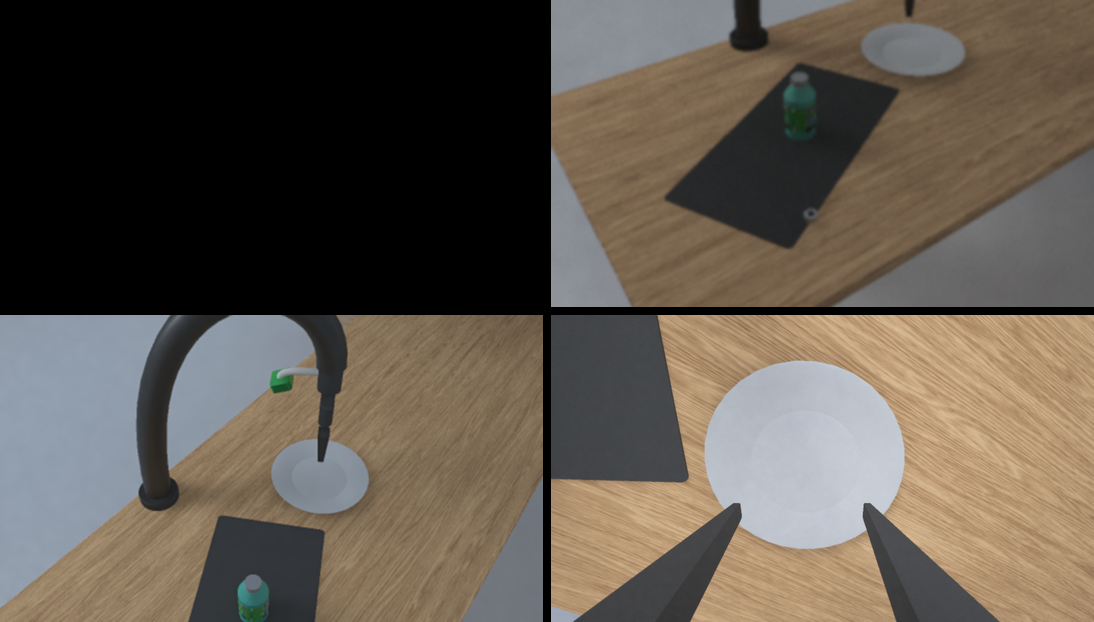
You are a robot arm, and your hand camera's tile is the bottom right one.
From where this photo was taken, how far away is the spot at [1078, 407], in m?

0.253m

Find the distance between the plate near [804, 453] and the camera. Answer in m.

0.265m

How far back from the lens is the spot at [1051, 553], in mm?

330mm

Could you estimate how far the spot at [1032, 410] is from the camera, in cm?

25.4cm

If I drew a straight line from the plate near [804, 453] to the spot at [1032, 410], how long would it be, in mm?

265mm

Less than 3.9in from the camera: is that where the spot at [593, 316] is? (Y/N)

N

